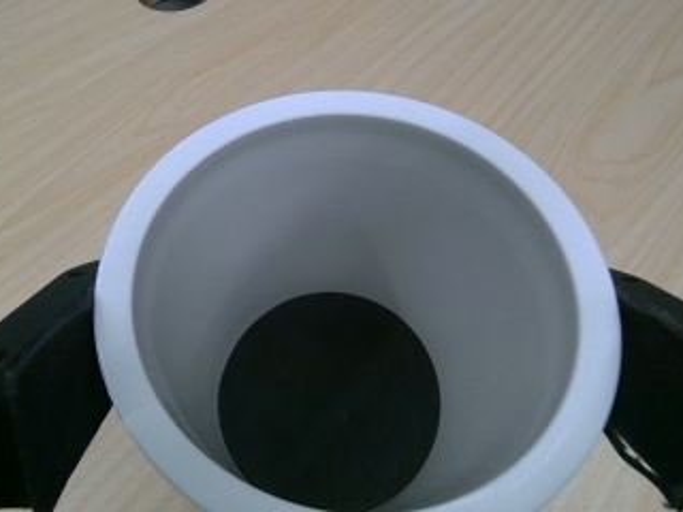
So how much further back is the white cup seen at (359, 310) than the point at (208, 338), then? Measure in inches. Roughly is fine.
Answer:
About 1 inch.
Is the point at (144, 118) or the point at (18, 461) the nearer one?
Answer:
The point at (18, 461).
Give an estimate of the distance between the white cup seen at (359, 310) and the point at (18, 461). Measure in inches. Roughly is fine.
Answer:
About 4 inches.
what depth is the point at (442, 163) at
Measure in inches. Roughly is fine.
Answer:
About 4 inches.
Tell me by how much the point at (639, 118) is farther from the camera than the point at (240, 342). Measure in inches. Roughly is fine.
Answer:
About 4 inches.
